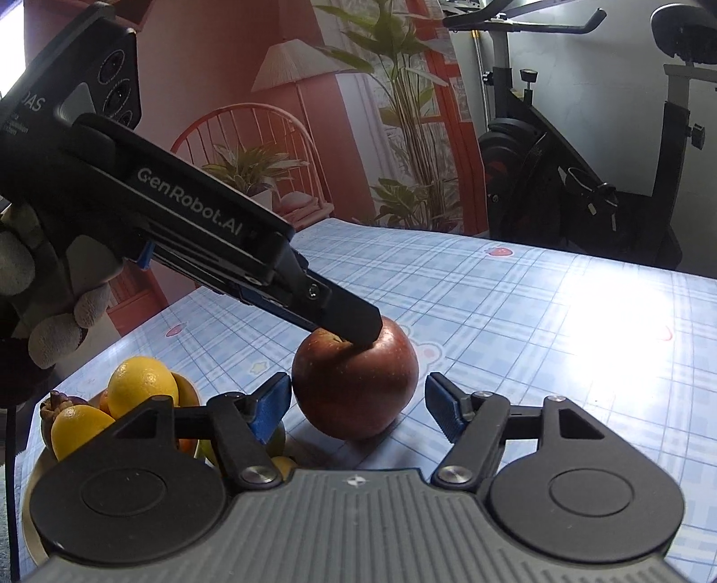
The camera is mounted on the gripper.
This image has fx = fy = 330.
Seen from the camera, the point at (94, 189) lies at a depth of 0.07 m.
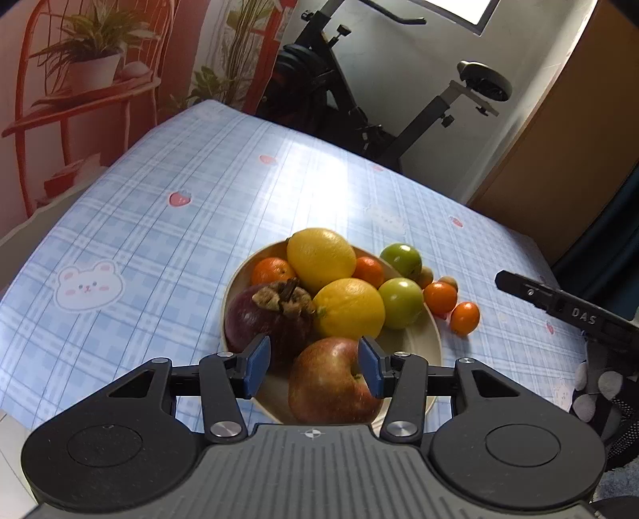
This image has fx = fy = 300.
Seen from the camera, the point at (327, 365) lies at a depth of 0.15 m.
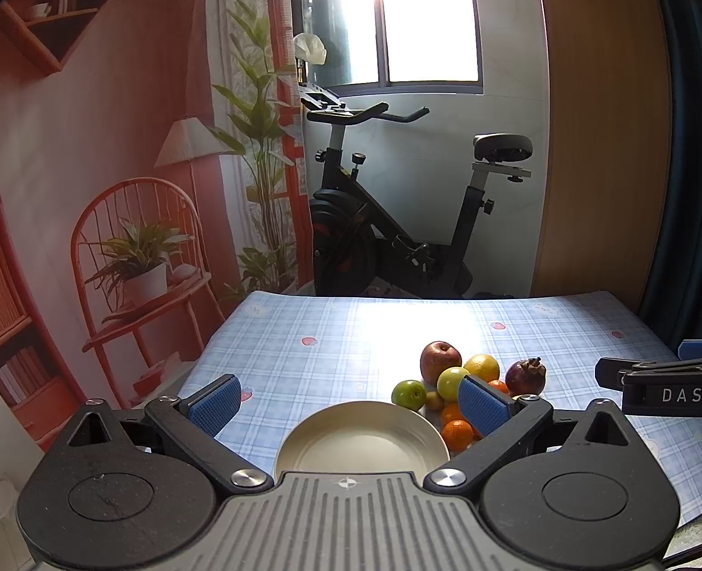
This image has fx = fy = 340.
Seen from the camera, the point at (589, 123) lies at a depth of 0.55 m.
